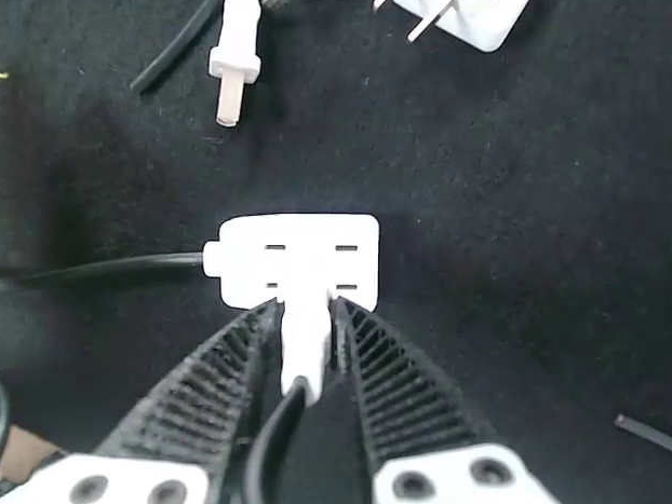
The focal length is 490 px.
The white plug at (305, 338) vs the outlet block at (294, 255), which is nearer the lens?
white plug
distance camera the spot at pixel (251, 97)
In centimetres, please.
16
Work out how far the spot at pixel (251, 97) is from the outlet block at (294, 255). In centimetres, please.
5
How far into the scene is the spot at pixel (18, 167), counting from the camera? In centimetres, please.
17
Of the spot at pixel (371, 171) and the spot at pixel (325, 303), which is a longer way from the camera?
spot at pixel (371, 171)
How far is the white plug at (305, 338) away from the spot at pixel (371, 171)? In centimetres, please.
6
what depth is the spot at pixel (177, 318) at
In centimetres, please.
17
